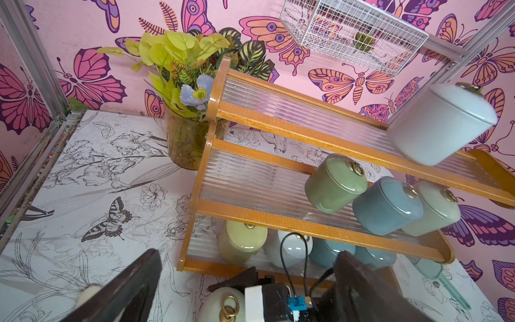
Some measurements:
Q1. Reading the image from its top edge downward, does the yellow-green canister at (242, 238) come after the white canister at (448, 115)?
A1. yes

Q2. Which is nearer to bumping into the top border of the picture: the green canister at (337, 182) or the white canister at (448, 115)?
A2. the white canister

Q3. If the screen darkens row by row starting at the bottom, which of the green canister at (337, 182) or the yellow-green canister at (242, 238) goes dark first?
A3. the yellow-green canister

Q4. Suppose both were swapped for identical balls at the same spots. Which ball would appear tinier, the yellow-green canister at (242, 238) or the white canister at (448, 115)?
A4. the yellow-green canister

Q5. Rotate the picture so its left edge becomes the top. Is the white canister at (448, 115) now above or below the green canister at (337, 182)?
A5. below

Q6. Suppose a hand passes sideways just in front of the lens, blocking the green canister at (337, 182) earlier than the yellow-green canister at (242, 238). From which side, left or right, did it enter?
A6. right

